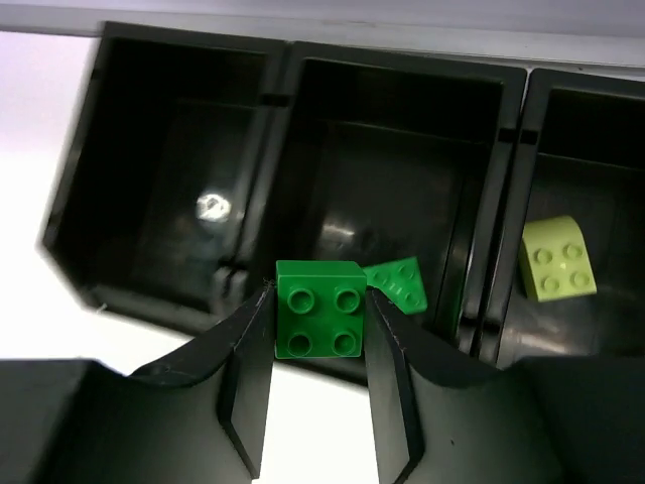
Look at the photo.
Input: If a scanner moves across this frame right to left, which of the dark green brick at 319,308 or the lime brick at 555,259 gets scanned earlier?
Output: the lime brick
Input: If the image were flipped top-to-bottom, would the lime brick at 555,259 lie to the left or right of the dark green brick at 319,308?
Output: right
